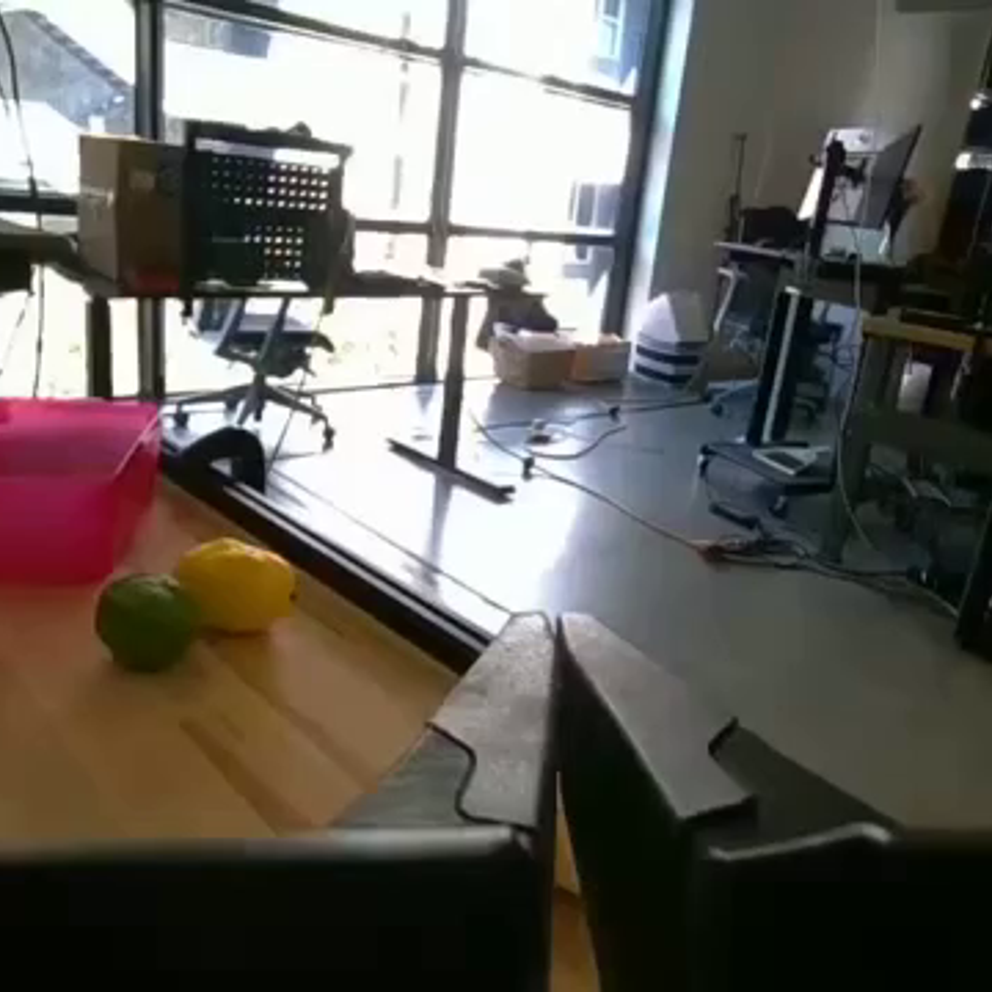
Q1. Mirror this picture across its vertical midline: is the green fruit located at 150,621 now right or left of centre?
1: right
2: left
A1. 1

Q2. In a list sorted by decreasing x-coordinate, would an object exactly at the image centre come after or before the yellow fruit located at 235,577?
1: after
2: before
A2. 2

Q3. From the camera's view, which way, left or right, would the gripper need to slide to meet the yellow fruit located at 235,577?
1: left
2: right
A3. 1

